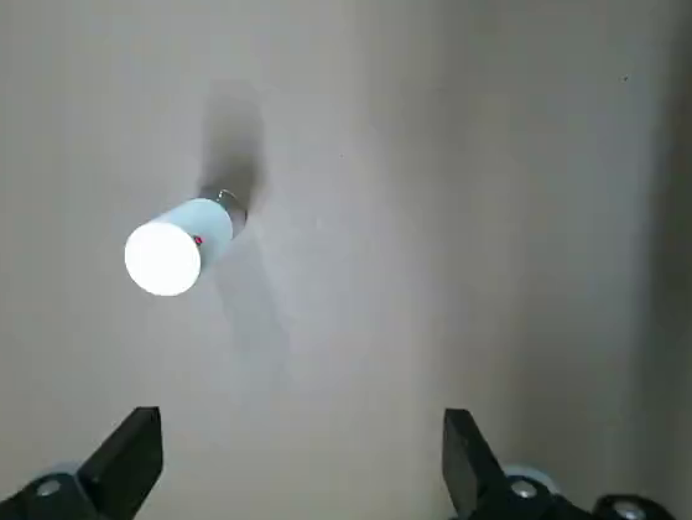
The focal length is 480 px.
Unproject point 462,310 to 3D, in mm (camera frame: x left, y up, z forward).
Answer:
(-136, -59, 567)

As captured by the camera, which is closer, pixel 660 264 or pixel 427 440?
pixel 660 264

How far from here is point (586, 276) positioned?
0.56 m

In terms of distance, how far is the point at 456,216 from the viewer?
0.54 metres

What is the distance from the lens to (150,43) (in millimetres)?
486

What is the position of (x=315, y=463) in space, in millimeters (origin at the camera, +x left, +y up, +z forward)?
(40, -265, 622)

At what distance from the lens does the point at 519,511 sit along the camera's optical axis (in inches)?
3.55

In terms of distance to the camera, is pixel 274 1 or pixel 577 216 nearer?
pixel 274 1

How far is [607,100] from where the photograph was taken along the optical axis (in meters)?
0.50

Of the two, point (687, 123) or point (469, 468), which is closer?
point (469, 468)

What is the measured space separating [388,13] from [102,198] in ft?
1.20

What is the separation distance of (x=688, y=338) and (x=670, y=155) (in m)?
0.22

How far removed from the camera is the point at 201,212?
1.358ft

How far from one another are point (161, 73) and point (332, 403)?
0.43m

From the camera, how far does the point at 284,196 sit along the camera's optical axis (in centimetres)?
52.9

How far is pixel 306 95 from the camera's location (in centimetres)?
50.1

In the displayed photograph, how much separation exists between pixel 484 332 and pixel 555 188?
182mm

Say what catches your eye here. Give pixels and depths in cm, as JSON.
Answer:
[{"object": "oil pot", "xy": [178, 247], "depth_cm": 35.8}]
